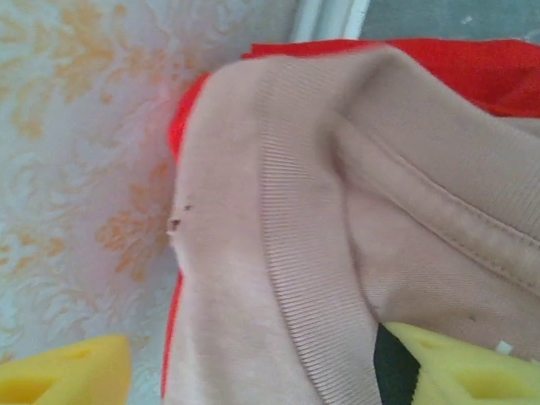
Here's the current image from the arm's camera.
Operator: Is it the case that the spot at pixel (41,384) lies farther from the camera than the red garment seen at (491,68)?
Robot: no
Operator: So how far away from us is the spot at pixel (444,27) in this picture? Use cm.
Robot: 13.9
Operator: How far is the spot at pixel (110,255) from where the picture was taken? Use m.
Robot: 0.159
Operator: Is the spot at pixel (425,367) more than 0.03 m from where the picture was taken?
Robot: yes
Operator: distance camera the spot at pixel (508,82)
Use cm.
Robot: 11.5
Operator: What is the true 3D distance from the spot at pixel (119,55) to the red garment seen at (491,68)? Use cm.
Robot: 11.6
